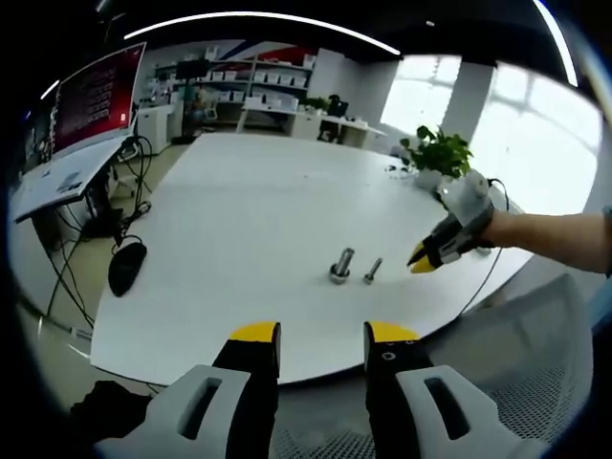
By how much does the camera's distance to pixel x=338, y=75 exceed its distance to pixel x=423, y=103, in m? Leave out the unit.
1.29
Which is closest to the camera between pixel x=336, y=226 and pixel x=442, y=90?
pixel x=336, y=226
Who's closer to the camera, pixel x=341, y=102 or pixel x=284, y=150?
pixel x=284, y=150
